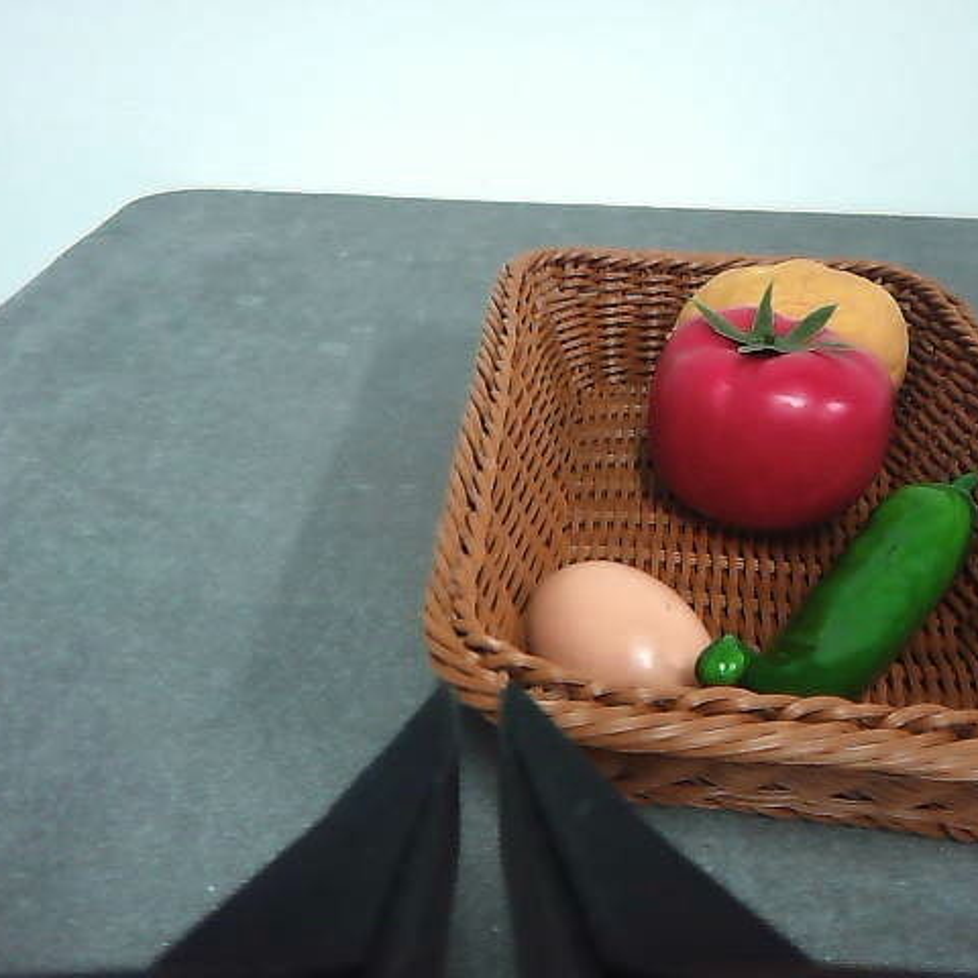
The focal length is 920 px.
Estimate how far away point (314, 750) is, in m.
0.263
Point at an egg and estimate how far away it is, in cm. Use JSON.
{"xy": [602, 620], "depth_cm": 24.2}
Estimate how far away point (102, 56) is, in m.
0.668
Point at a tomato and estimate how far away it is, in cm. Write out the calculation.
Pixel: (771, 439)
Endpoints: (655, 378), (884, 449)
Span in pixels = √((884 - 655)² + (449 - 378)²) = 240 px
True span ≈ 7.8 cm
Distance from the camera = focal length × true span / span in pixels = 920 × 7.8 / 240 = 29.9 cm
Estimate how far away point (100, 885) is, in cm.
22.7
